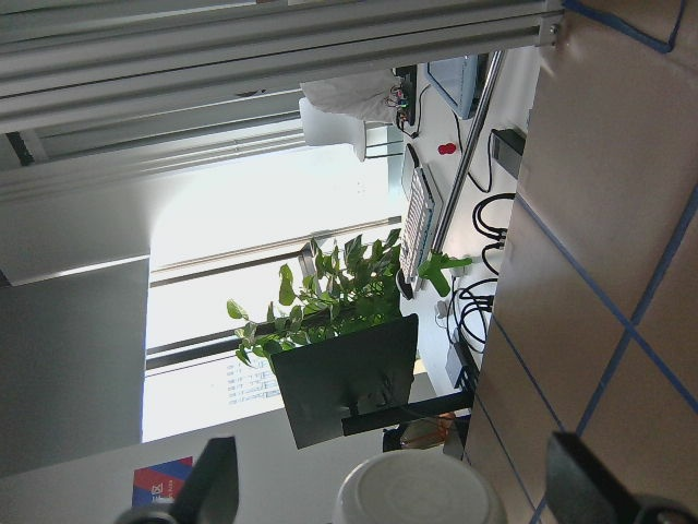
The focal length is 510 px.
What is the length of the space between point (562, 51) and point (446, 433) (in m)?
1.053

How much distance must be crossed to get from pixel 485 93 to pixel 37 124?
578 millimetres

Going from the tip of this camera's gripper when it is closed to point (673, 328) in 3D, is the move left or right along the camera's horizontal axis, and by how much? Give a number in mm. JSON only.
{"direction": "right", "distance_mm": 272}

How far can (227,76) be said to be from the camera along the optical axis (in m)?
0.450

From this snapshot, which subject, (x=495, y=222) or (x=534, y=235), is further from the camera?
(x=495, y=222)

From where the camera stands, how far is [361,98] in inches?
62.26

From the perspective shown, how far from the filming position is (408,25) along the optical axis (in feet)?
1.503

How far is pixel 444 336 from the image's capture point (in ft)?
4.500

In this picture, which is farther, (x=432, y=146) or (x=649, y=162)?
(x=432, y=146)

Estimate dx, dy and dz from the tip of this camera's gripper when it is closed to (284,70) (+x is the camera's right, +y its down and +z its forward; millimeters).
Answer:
(-73, -231, 299)

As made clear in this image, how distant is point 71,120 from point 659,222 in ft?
1.691

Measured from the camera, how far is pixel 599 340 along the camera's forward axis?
1.828ft

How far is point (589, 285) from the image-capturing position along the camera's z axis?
553mm

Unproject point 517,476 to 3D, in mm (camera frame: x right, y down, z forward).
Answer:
(288, 372, 878)

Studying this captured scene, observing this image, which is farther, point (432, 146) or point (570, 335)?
point (432, 146)

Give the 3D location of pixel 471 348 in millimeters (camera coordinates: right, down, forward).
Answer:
(282, 204, 1191)

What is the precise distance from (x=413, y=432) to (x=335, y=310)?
1758 mm

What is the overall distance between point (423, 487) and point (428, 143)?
1.096 meters

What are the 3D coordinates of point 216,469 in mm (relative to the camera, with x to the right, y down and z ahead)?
(-33, 51, 125)

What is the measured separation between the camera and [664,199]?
42.3cm

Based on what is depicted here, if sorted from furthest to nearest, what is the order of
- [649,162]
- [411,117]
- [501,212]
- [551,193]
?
[411,117]
[501,212]
[551,193]
[649,162]

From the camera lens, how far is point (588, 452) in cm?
13.1

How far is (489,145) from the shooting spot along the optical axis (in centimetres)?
86.8

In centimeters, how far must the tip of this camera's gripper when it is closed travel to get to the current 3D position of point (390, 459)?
2.1

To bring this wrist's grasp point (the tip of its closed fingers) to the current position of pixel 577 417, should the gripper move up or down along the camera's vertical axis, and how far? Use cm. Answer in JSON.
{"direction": "down", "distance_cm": 13.9}

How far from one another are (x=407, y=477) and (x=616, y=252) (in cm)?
41.6

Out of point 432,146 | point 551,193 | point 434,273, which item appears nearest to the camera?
point 551,193
